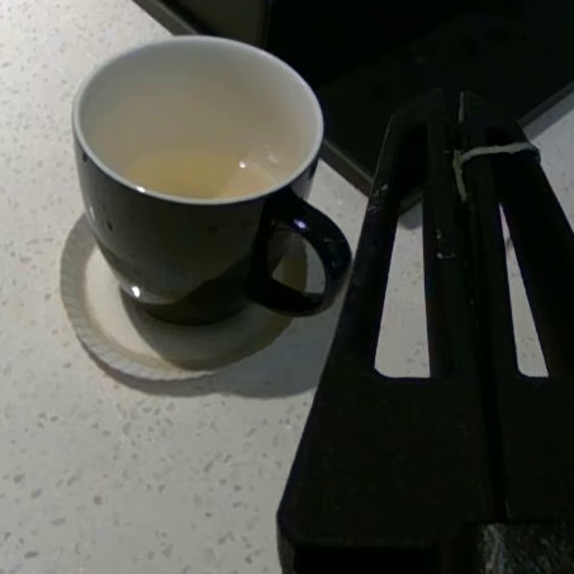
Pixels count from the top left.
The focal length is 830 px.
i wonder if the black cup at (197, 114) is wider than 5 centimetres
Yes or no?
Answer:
Yes.
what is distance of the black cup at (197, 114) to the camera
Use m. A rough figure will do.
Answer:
~0.33 metres.
